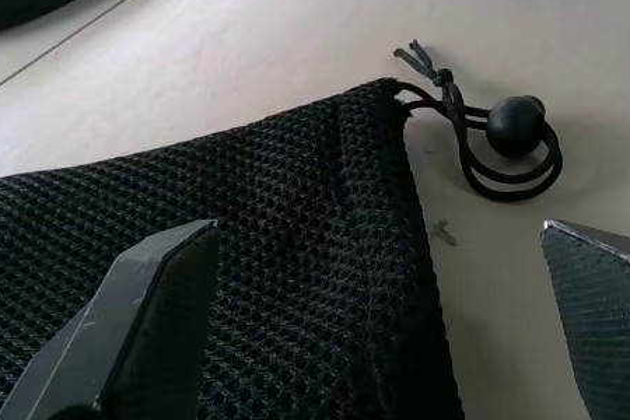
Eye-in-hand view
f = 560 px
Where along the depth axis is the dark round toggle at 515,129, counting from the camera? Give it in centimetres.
Estimated at 15.3 centimeters.

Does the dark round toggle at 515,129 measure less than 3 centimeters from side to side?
Yes

